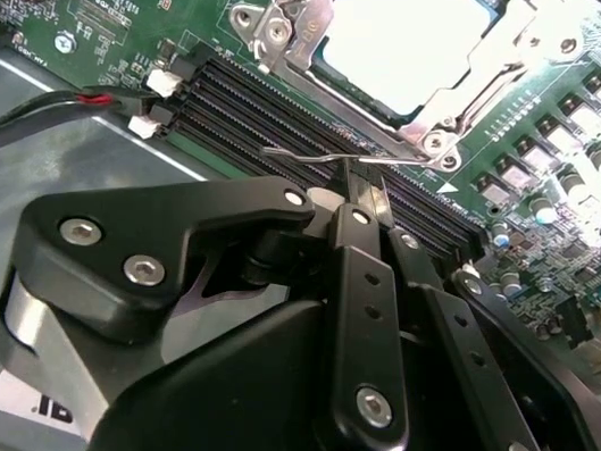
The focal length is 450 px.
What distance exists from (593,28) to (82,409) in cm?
17.2

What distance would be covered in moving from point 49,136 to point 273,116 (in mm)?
81

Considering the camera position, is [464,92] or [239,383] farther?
[464,92]

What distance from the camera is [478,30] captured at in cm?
13.9

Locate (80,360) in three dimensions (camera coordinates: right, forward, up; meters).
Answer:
(-0.033, 0.068, -0.020)

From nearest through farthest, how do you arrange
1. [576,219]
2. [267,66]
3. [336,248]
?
[336,248] < [267,66] < [576,219]

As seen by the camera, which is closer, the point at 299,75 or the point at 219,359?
the point at 219,359

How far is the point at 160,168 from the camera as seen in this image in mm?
182

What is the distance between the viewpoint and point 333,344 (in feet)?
0.241

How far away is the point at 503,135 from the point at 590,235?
0.066 metres

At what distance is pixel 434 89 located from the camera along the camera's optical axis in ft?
0.502

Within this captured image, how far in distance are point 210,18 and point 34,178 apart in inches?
3.14

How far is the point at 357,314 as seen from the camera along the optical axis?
8.1 cm

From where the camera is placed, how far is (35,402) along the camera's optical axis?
0.109 m

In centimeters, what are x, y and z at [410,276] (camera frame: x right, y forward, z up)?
(2.7, 11.1, -1.3)

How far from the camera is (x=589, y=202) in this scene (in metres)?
0.179

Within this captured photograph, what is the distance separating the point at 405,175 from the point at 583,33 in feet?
0.255

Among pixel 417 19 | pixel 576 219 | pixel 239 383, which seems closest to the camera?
pixel 239 383

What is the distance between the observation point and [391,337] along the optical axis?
8.0cm

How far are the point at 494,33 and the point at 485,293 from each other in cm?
8.3

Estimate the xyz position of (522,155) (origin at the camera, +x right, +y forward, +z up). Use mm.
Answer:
(83, 164, 26)

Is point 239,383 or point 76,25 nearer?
point 239,383

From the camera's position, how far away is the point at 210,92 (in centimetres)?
16.9
